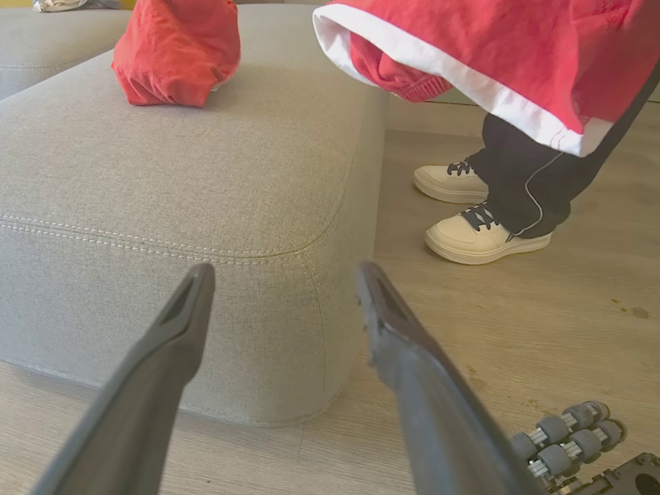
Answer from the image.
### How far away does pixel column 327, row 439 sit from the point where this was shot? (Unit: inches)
19.7 inches.

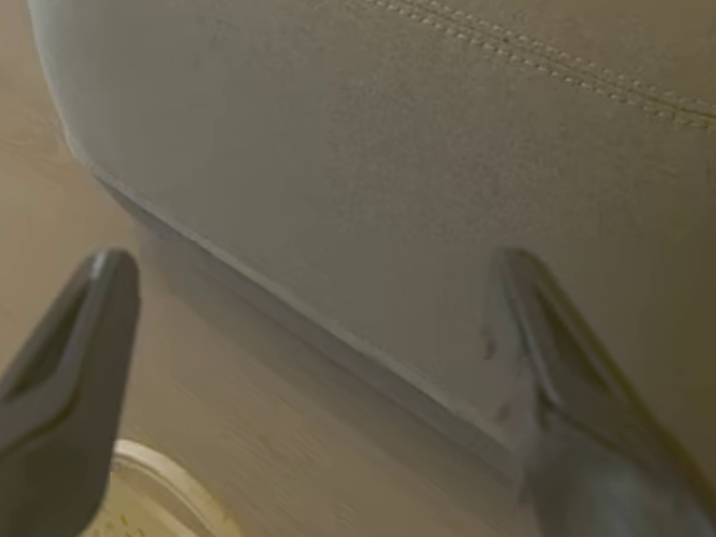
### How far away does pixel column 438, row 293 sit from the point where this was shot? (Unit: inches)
17.9 inches.

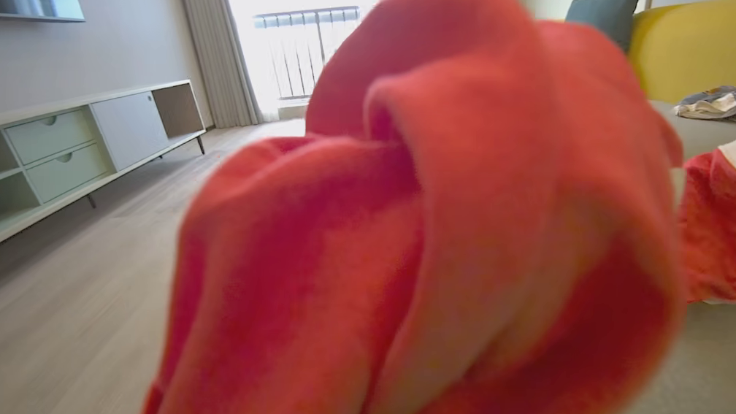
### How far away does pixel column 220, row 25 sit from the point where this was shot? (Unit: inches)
124.6 inches.

